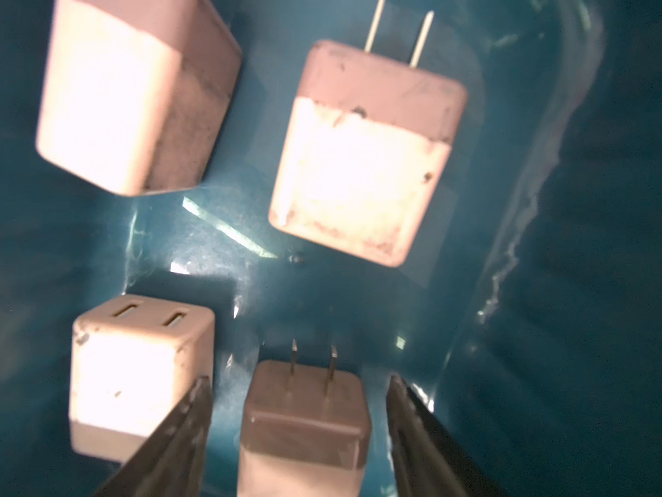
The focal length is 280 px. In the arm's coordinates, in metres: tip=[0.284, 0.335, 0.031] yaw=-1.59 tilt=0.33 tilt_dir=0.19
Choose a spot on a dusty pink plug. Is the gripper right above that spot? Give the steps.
Dusty pink plug: pixel (304, 412)
Where the gripper would land: (303, 402)
Offset right in the picture ~ 0.001 m
Offset up in the picture ~ 0.003 m
Picture right, in the arm's axes = (cos(yaw), sin(yaw)) = (cos(-1.59), sin(-1.59)) = (-0.019, -1.000)
Picture up, in the arm's axes = (-sin(yaw), cos(yaw)) = (1.000, -0.019)
Move = offset right * picture right + offset up * picture up = 0.001 * (-0.019, -1.000) + 0.003 * (1.000, -0.019) = (0.003, -0.001) m
Goal = tip + move = (0.284, 0.335) + (0.003, -0.001) = (0.287, 0.334) m
Length of the move = sqrt(0.003**2 + (-0.001)**2) = 0.003 m
Lined up (within 0.02 m)? 0.003 < 0.02, so yes
